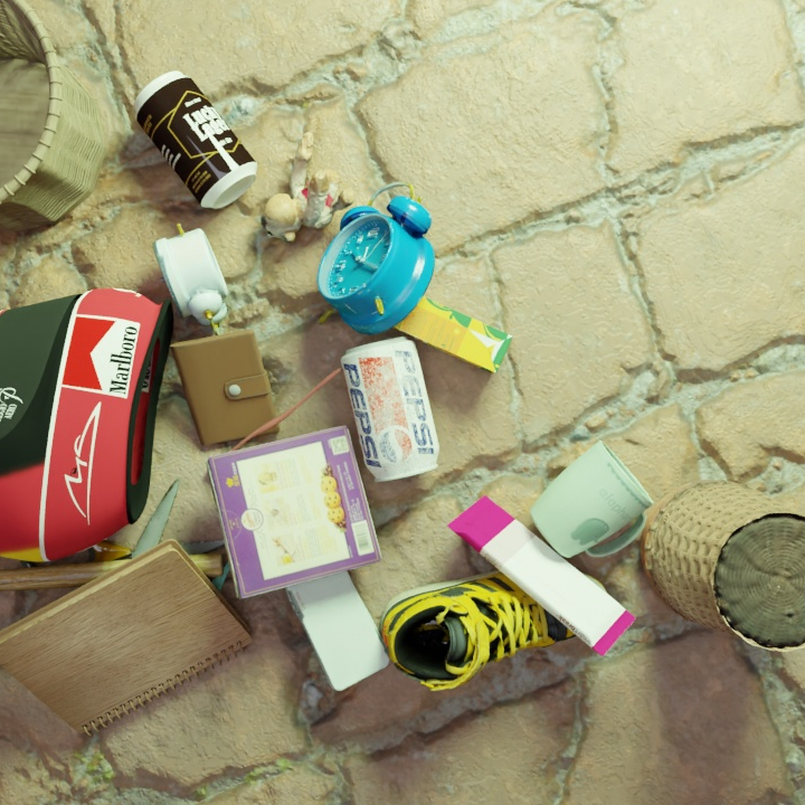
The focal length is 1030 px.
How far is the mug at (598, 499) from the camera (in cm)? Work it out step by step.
Edge pixels: (551, 546), (634, 475)
True span ≈ 11.1 cm
Span in pixels = √((634 − 551)² + (546 − 475)²) = 109 px
Depth = focal length × true span ÷ span in pixels = 1030 × 11.1 ÷ 109 = 104.9 cm
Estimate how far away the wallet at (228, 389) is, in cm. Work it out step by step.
Edge pixels: (210, 335), (240, 439)
True span ≈ 11.1 cm
Span in pixels = √((240 − 210)² + (439 − 335)²) = 108 px
Depth = focal length × true span ÷ span in pixels = 1030 × 11.1 ÷ 108 = 105.9 cm
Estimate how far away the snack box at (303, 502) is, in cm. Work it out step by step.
Edge pixels: (221, 527), (365, 494)
True span ≈ 14.8 cm
Span in pixels = √((365 − 221)² + (527 − 494)²) = 148 px
Depth = focal length × true span ÷ span in pixels = 1030 × 14.8 ÷ 148 = 103.0 cm
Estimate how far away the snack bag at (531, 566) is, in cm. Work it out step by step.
Edge pixels: (467, 509), (619, 638)
True span ≈ 19.9 cm
Span in pixels = √((619 − 467)² + (638 − 509)²) = 199 px
Depth = focal length × true span ÷ span in pixels = 1030 × 19.9 ÷ 199 = 103.0 cm
